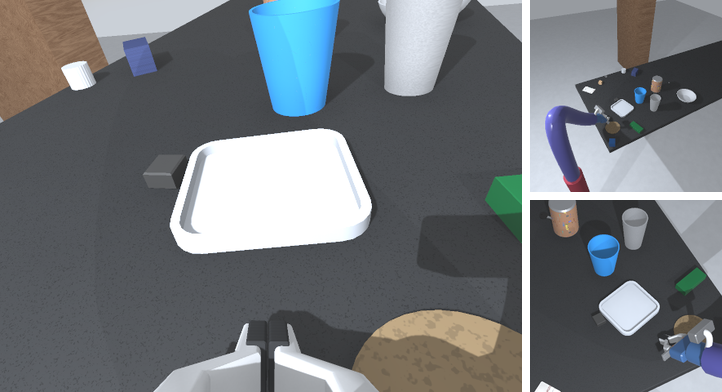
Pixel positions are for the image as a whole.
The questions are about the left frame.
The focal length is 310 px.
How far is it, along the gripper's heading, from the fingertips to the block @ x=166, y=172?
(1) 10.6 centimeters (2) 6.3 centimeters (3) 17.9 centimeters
(1) 10.6 centimeters
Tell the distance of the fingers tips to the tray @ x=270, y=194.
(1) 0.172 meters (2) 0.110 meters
(2) 0.110 meters
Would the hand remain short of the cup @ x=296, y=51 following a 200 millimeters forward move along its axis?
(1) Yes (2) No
(2) No
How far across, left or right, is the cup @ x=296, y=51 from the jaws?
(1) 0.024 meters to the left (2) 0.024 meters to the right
(2) 0.024 meters to the right
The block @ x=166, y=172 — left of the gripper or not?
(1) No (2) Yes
(2) Yes
